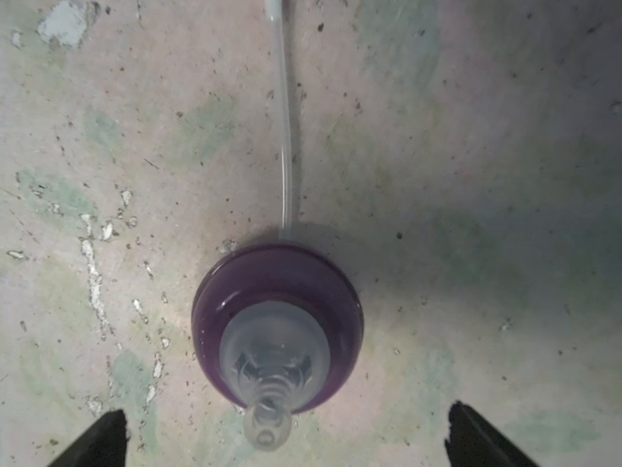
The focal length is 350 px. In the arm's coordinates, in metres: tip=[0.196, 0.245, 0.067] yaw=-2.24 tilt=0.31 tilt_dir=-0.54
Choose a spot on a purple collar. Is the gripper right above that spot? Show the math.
Purple collar: at (277, 285)
Spot straight below the gripper: (283, 379)
Offset right in the picture ≈ -0.003 m
Offset up in the picture ≈ 0.026 m
Picture right, in the arm's axes = (cos(yaw), sin(yaw)) = (cos(-2.24), sin(-2.24)) = (-0.620, -0.784)
Picture up, in the arm's axes = (-sin(yaw), cos(yaw)) = (0.784, -0.620)
Move = offset right · picture right + offset up · picture up = -0.003 · (-0.620, -0.784) + 0.026 · (0.784, -0.620) = (0.022, -0.014) m
New position = tip + move = (0.196, 0.245) + (0.022, -0.014) = (0.218, 0.231) m
Distance to move = √(0.022² + (-0.014)²) = 0.026 m
Lined up (within 0.02 m)? 0.026 ≥ 0.02, so no
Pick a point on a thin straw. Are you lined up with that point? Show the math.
Thin straw: at (284, 118)
Spot straight below the gripper: (283, 379)
Offset right in the picture ≈ -0.001 m
Offset up in the picture ≈ 0.082 m
Picture right, in the arm's axes = (cos(yaw), sin(yaw)) = (cos(-2.24), sin(-2.24)) = (-0.620, -0.784)
Picture up, in the arm's axes = (-sin(yaw), cos(yaw)) = (0.784, -0.620)
Move = offset right · picture right + offset up · picture up = -0.001 · (-0.620, -0.784) + 0.082 · (0.784, -0.620) = (0.065, -0.050) m
New position = tip + move = (0.196, 0.245) + (0.065, -0.050) = (0.261, 0.195) m
Distance to move = √(0.065² + (-0.050)²) = 0.082 m
Lined up (within 0.02 m)? 0.082 ≥ 0.02, so no
